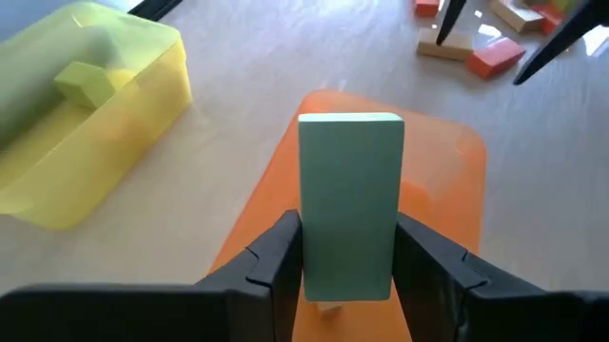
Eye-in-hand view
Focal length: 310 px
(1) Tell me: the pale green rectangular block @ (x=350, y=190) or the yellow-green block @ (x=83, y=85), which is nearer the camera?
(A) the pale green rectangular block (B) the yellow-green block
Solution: A
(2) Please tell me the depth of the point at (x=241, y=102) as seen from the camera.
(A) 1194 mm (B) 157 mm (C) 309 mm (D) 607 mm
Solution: C
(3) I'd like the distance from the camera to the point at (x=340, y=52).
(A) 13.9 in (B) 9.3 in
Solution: A
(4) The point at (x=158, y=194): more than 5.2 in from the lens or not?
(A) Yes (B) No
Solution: A
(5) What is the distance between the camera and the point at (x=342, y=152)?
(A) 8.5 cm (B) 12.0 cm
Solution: A
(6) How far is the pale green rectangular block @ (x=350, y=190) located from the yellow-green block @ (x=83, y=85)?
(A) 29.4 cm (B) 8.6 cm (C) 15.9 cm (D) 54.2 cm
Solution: A
